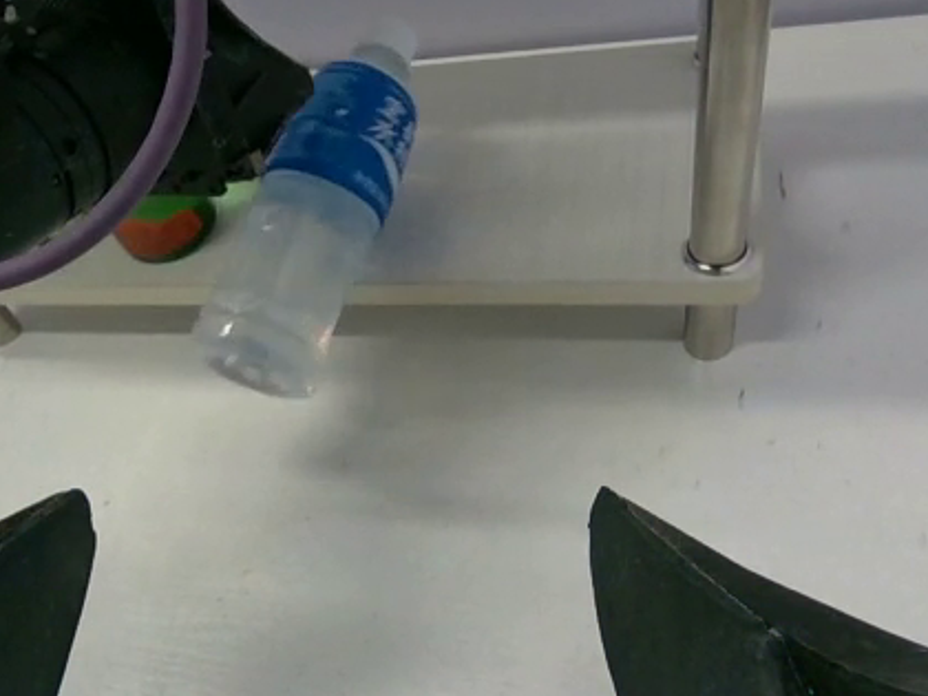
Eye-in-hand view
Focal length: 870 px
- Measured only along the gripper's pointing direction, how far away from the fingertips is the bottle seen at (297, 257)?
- Approximately 22.7cm
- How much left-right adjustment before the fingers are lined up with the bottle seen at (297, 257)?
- Left 2.9cm
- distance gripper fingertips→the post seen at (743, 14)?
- Approximately 26.1cm
